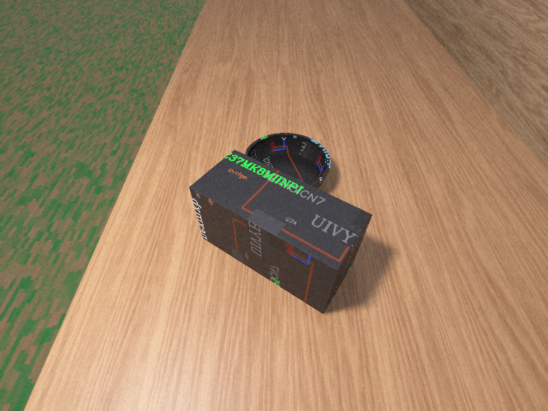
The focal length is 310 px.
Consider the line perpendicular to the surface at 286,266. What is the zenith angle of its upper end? Around 90°.
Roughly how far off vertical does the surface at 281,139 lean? Around 10°.
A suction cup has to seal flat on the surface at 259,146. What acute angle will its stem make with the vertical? Around 78°.
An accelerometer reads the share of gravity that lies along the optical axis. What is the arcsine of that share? Around 49°.
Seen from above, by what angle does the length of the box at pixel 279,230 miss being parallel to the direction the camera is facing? Around 57°.
